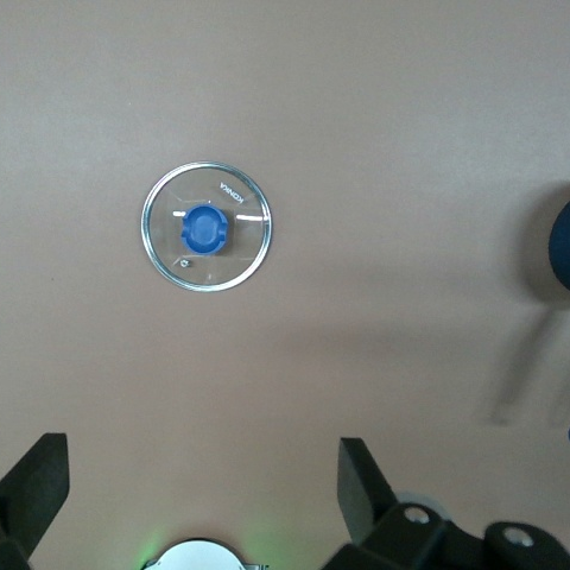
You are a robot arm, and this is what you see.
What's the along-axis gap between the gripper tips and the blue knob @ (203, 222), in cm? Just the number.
40.8

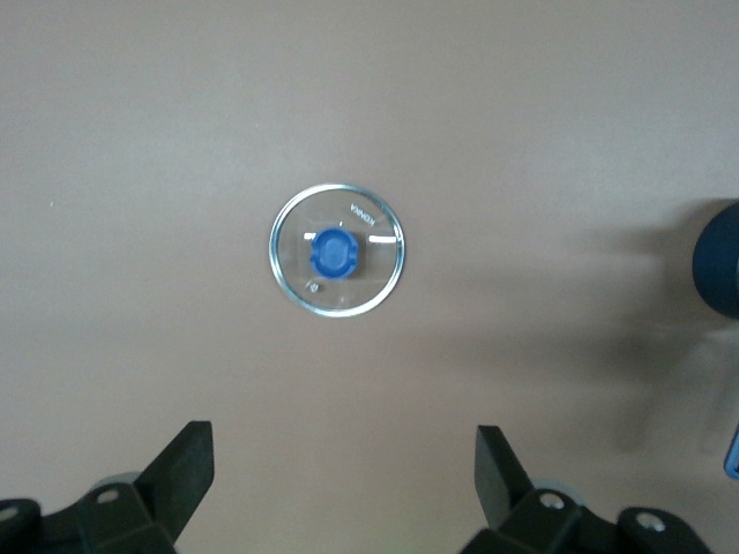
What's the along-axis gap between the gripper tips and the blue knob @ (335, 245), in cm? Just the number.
36.8

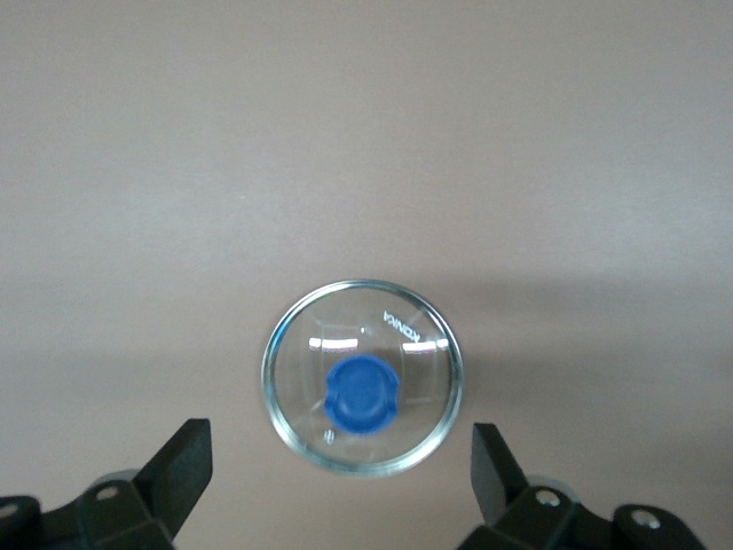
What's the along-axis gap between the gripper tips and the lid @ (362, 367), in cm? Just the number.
16.6

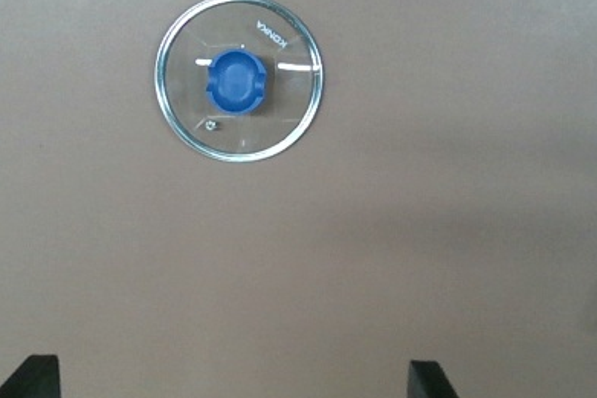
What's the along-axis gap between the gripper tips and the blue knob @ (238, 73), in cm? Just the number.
40.7

